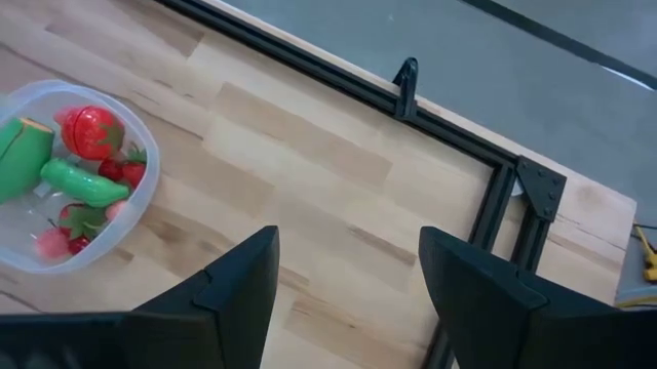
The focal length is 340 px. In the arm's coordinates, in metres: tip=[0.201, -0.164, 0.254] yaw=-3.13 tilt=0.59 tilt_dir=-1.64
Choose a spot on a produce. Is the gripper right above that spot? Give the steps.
Produce: pixel (26, 136)
Where the gripper would land: (322, 257)
Offset right in the image ≈ -0.287 m
Offset up in the image ≈ 0.107 m
Image right, in the arm's axes = (cos(yaw), sin(yaw)) = (cos(-3.13), sin(-3.13)) = (-1.000, -0.012)
Image up, in the arm's axes = (-sin(yaw), cos(yaw)) = (0.012, -1.000)
Move = offset right * image right + offset up * image up = -0.287 * (-1.000, -0.012) + 0.107 * (0.012, -1.000) = (0.288, -0.104) m
Goal = tip + move = (0.201, -0.164) + (0.288, -0.104) = (0.489, -0.268) m
Distance to move = sqrt(0.288^2 + (-0.104)^2) = 0.306 m
Lined up (within 0.02 m)? 0.306 >= 0.02, so no
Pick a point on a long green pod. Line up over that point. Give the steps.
Long green pod: pixel (85, 186)
Where the gripper would land: (322, 257)
Offset right in the image ≈ -0.229 m
Offset up in the image ≈ 0.063 m
Image right, in the arm's axes = (cos(yaw), sin(yaw)) = (cos(-3.13), sin(-3.13)) = (-1.000, -0.012)
Image up, in the arm's axes = (-sin(yaw), cos(yaw)) = (0.012, -1.000)
Move = offset right * image right + offset up * image up = -0.229 * (-1.000, -0.012) + 0.063 * (0.012, -1.000) = (0.230, -0.060) m
Goal = tip + move = (0.201, -0.164) + (0.230, -0.060) = (0.431, -0.224) m
Distance to move = sqrt(0.230^2 + (-0.060)^2) = 0.238 m
Lined up before moving (within 0.02 m)? 0.238 >= 0.02, so no
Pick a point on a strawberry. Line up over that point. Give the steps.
Strawberry: pixel (83, 219)
Where the gripper would land: (322, 257)
Offset right in the image ≈ -0.239 m
Offset up in the image ≈ 0.032 m
Image right, in the arm's axes = (cos(yaw), sin(yaw)) = (cos(-3.13), sin(-3.13)) = (-1.000, -0.012)
Image up, in the arm's axes = (-sin(yaw), cos(yaw)) = (0.012, -1.000)
Move = offset right * image right + offset up * image up = -0.239 * (-1.000, -0.012) + 0.032 * (0.012, -1.000) = (0.239, -0.029) m
Goal = tip + move = (0.201, -0.164) + (0.239, -0.029) = (0.440, -0.193) m
Distance to move = sqrt(0.239^2 + (-0.029)^2) = 0.241 m
Lined up before moving (within 0.02 m)? 0.241 >= 0.02, so no
